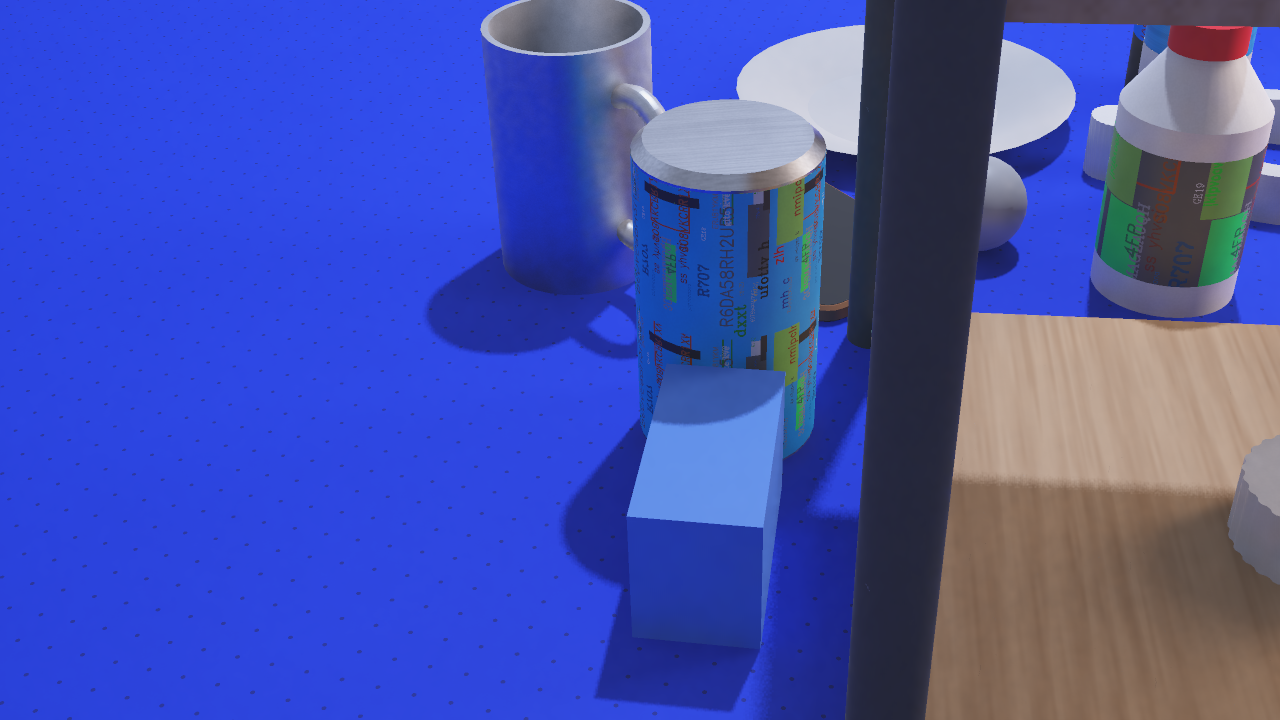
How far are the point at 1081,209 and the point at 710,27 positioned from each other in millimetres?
297

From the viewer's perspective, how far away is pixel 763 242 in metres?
0.476

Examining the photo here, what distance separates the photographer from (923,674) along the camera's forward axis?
344mm

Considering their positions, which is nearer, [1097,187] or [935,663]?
[935,663]

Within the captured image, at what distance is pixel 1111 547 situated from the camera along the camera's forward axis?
18.65 inches

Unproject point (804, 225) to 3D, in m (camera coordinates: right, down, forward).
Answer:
(0.055, -0.045, 0.483)

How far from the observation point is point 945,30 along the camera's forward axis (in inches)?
9.93

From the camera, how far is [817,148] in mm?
482

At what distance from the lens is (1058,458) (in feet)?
1.683

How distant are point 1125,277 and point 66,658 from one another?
0.434 metres

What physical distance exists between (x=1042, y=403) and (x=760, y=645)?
0.156m

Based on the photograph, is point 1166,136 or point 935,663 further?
point 1166,136

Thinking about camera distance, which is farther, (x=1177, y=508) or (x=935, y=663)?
(x=1177, y=508)

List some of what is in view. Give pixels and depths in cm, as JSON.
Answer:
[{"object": "mug", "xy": [567, 137], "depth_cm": 59.8}, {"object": "block", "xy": [707, 507], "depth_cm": 44.0}]

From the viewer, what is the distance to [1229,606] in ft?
1.475

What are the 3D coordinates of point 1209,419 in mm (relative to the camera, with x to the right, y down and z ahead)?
(207, 22, 529)

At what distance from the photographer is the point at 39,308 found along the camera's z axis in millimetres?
645

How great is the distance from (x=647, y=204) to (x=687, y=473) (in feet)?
0.303
